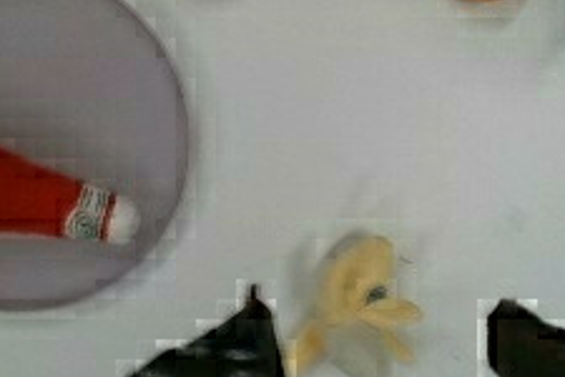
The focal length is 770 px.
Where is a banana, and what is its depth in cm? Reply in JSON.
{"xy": [360, 305], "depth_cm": 57.4}
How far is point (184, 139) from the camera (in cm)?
57.4
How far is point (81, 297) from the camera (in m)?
0.566
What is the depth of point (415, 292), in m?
0.575
